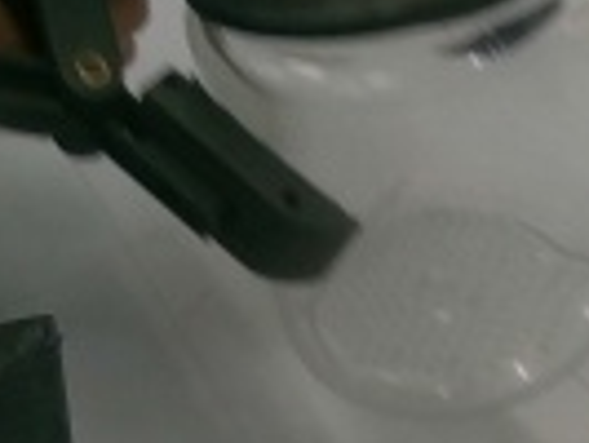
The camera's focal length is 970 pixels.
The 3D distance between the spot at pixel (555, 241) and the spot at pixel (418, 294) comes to 5.2 cm.
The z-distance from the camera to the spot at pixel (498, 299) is 31.0 cm.
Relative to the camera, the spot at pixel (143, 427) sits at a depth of 30.3 cm.
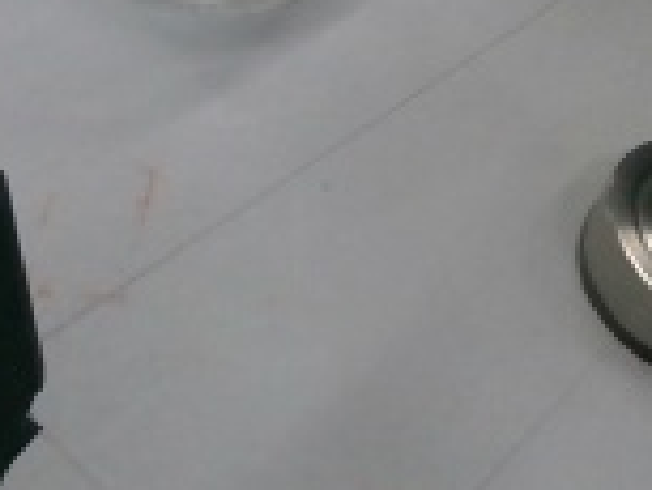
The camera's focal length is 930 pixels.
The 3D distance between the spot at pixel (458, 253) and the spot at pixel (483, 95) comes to 6.5 cm.
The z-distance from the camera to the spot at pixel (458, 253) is 23.9 cm.
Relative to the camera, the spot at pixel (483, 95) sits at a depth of 28.1 cm.
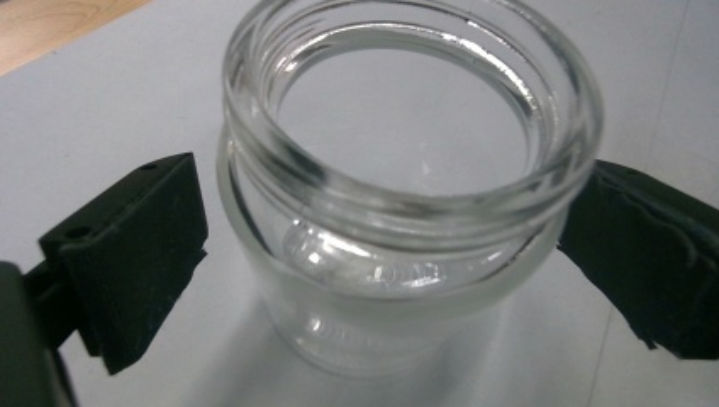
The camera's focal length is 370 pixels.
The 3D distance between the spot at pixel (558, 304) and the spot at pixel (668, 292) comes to 9.5 cm.
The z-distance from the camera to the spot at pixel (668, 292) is 6.2 cm.
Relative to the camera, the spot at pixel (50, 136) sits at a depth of 16.9 cm.
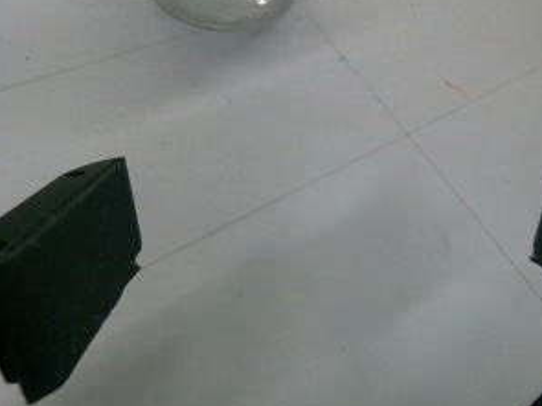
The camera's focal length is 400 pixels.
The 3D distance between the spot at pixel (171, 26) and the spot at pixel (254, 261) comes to 11.9 cm.
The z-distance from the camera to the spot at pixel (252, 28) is 19.2 cm.
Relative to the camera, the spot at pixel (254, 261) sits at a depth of 13.9 cm.
